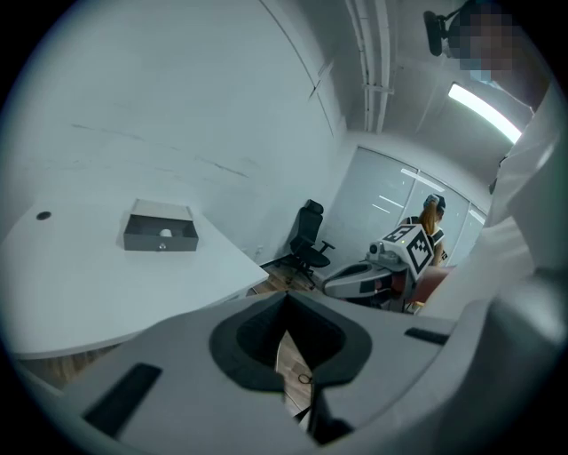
The surface at x=173, y=260 — depth (feet)?
Answer:
1 foot
I'd like the distance from the camera to the surface at x=272, y=275.
a) 6 feet b) 8 feet
Answer:
a
how far between the surface at x=173, y=260 and the surface at x=277, y=220
a) 4 feet b) 2 feet
Answer:
a
Can you tell me whether the surface at x=262, y=236 or the surface at x=291, y=277 is closer to the camera?
a) the surface at x=262, y=236 b) the surface at x=291, y=277
Answer:
a
i need the depth for the surface at x=289, y=199
a) 5 feet b) 7 feet
Answer:
a
depth from camera for the surface at x=277, y=220
a) 9 feet b) 5 feet c) 3 feet
Answer:
b
